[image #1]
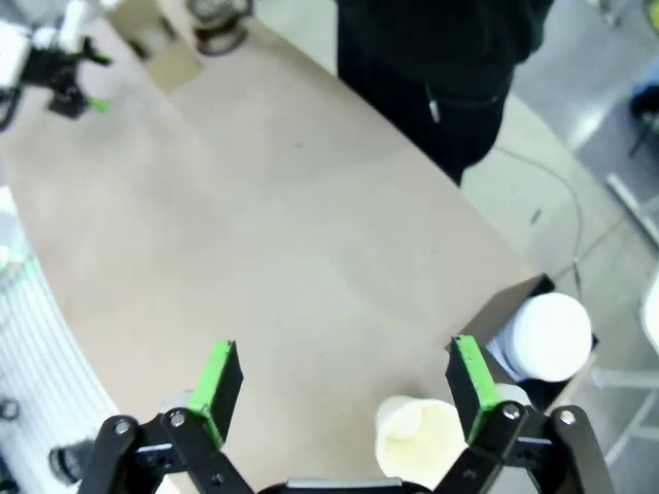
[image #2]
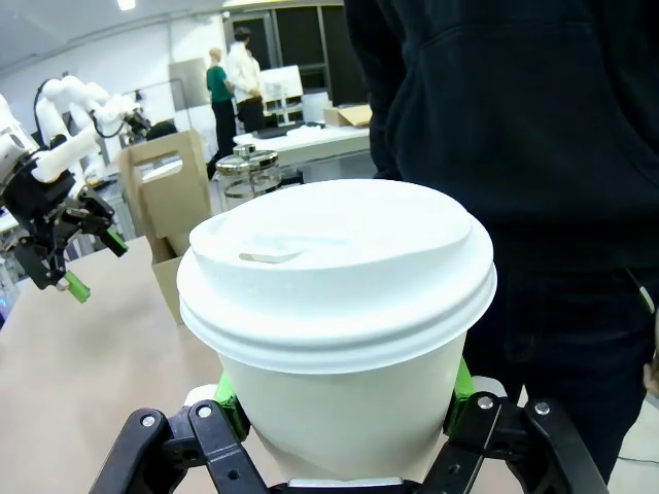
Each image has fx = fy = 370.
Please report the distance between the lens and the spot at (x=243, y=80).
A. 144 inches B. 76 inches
A. 144 inches
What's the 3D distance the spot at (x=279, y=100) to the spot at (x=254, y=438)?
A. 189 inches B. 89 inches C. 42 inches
A. 189 inches
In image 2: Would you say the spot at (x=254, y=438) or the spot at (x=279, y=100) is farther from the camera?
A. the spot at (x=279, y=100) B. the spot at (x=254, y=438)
A. the spot at (x=279, y=100)
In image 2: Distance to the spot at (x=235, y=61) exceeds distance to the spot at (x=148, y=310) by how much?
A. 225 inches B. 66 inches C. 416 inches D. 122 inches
D. 122 inches
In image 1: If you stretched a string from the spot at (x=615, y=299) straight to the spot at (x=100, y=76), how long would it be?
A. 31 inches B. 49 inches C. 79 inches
C. 79 inches
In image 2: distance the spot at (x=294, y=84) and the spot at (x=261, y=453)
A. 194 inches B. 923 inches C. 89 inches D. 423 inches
A. 194 inches
